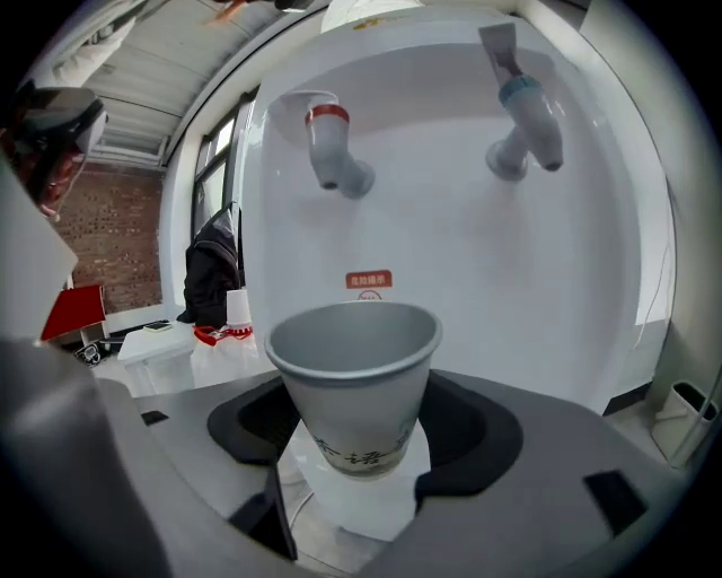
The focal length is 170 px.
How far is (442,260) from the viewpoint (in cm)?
11.0

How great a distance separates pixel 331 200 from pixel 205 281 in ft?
1.785

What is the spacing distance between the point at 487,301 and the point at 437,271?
0.044m

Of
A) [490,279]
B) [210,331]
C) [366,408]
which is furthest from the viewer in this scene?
[210,331]

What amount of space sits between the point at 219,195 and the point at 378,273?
2.183 m

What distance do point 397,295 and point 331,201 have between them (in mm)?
86

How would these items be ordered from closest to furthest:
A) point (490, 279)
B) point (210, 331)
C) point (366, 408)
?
point (366, 408)
point (490, 279)
point (210, 331)

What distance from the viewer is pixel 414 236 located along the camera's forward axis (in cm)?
11.2

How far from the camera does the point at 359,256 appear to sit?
0.123m

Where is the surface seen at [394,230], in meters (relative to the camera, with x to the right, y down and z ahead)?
(0.023, -0.038, 0.115)

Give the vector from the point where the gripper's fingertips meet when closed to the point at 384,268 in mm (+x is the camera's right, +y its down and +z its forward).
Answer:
(23, -66, 13)

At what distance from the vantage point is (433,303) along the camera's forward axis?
0.115 metres

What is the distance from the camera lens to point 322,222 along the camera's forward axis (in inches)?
4.90

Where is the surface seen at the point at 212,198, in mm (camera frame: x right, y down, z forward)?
(-1693, -1001, 1448)

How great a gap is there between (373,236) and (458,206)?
63 millimetres

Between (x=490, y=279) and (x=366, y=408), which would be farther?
(x=490, y=279)

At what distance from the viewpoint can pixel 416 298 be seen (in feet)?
0.390

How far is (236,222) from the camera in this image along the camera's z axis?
515 mm

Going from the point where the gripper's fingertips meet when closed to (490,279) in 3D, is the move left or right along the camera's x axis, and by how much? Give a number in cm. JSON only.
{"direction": "right", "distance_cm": 9.8}

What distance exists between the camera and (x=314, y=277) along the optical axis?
132 mm

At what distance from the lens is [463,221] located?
103 mm

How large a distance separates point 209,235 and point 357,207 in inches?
23.31

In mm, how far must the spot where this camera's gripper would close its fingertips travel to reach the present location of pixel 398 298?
57

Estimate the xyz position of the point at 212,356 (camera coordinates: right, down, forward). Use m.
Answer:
(-0.332, 0.157, 0.294)

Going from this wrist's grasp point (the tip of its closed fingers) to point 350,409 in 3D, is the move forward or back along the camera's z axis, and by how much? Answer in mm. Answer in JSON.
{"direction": "back", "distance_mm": 55}

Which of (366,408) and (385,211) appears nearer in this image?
(366,408)

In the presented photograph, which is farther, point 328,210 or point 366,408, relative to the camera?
point 328,210
